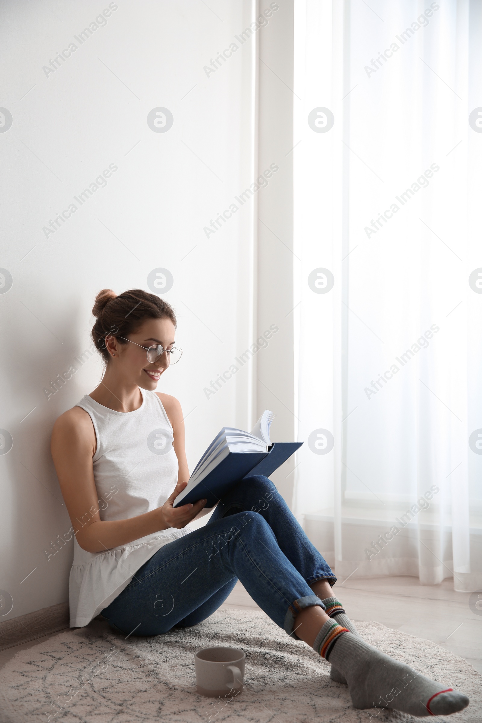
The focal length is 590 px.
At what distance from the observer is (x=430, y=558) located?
202cm

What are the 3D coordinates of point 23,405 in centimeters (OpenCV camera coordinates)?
(-50, 10, 135)

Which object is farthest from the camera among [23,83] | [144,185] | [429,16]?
[429,16]

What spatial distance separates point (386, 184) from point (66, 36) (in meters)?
1.22

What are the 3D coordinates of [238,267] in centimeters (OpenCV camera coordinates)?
(-1, -38, 233)

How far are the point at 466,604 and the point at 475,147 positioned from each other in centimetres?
152

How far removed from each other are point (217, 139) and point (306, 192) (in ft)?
1.36

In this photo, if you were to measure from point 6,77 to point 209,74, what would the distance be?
99 cm

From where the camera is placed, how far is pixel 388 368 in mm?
2166

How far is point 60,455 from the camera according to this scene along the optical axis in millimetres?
1367

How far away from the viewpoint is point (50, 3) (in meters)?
1.45

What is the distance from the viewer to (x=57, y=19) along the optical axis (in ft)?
4.82

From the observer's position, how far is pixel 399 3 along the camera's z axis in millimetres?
2174

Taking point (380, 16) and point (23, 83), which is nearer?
point (23, 83)

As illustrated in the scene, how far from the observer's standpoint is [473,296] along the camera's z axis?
2041 millimetres

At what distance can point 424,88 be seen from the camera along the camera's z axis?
212 cm

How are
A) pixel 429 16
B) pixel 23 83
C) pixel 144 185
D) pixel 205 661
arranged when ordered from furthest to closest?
pixel 429 16 → pixel 144 185 → pixel 23 83 → pixel 205 661

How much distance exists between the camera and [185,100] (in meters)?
1.99

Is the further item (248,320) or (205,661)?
(248,320)

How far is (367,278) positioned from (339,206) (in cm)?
30

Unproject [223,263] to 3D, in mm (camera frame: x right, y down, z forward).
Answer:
(-67, -371, 2215)

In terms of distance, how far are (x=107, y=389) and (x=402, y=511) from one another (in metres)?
1.22

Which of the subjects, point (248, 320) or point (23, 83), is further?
point (248, 320)
